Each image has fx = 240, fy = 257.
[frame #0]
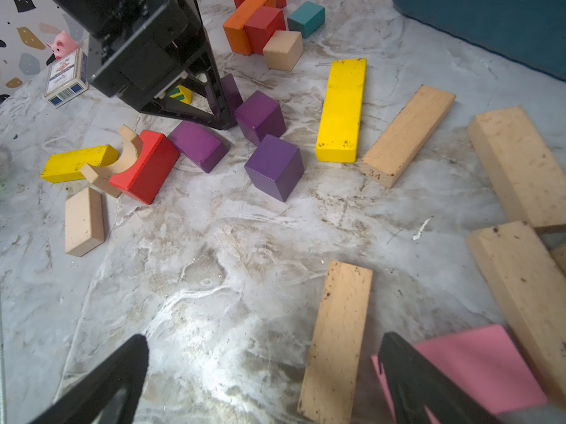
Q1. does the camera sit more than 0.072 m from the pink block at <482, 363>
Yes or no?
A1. yes

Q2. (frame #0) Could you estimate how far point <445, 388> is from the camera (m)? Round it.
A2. 0.07

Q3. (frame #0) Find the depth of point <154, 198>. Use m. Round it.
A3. 0.22

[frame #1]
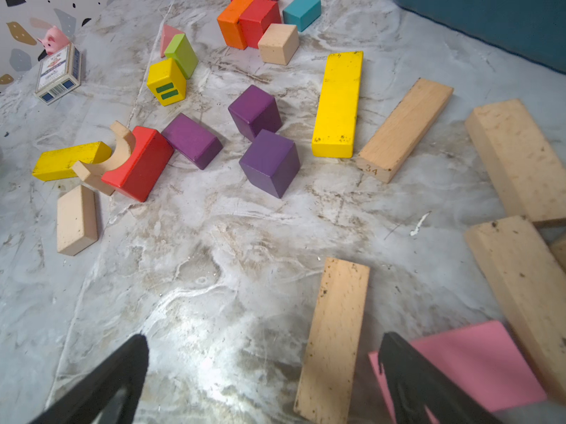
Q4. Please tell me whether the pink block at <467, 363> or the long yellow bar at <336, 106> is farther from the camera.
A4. long yellow bar

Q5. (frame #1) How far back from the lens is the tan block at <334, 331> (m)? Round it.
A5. 0.13

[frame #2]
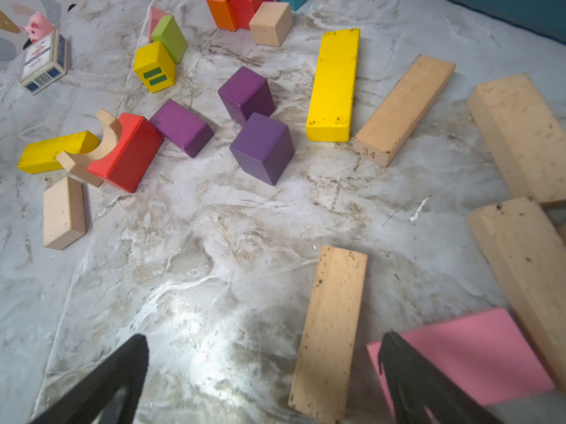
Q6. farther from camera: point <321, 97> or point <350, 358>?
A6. point <321, 97>

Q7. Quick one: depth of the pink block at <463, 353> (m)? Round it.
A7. 0.11

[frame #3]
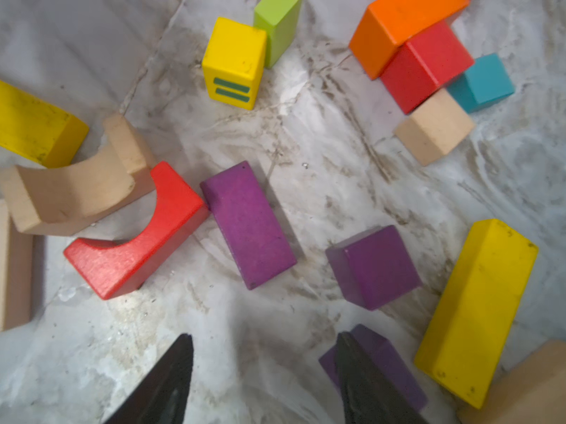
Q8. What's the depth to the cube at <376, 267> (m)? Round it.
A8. 0.11

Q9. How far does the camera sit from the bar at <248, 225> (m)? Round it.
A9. 0.12

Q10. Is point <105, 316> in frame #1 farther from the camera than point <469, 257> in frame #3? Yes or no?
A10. yes

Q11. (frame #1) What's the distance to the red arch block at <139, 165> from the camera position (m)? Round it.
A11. 0.20

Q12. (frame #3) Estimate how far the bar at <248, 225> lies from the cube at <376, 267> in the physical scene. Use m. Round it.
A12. 0.06

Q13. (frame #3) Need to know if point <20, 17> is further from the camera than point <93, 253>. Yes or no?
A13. yes

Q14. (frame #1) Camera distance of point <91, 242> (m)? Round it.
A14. 0.20

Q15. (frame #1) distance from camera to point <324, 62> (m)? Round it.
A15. 0.23

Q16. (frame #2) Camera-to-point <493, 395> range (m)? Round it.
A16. 0.10

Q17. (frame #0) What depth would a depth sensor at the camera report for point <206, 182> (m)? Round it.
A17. 0.21

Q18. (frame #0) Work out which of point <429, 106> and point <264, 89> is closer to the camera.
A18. point <429, 106>

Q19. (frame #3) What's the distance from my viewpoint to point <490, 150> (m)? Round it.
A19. 0.17

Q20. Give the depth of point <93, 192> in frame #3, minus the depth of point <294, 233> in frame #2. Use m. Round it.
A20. -0.04

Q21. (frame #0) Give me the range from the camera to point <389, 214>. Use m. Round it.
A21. 0.16

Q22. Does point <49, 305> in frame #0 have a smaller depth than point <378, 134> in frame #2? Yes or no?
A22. no

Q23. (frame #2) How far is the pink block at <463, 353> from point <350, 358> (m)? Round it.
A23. 0.05

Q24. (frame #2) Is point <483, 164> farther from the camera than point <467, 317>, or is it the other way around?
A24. point <483, 164>

